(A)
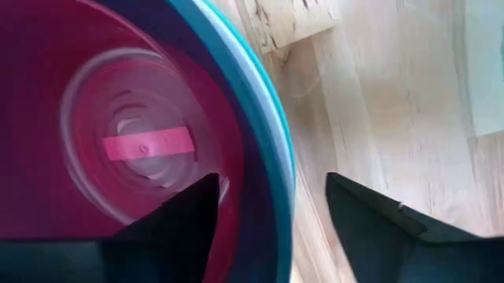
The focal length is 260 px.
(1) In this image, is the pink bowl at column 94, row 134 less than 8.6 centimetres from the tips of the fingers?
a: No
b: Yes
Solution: a
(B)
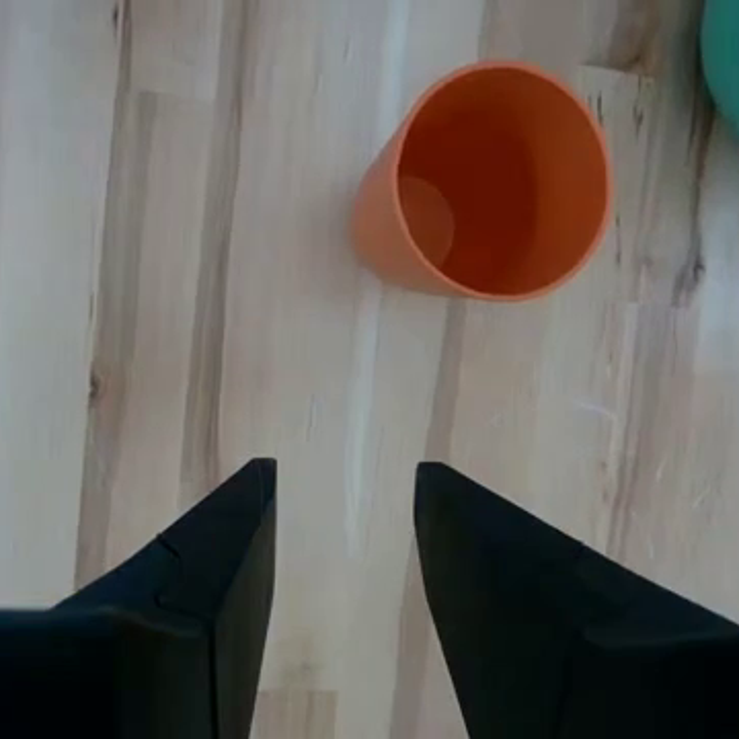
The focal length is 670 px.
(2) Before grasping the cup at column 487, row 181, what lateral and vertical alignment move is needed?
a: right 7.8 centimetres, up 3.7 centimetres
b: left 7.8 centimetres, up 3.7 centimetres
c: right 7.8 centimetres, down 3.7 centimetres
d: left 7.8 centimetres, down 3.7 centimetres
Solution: a
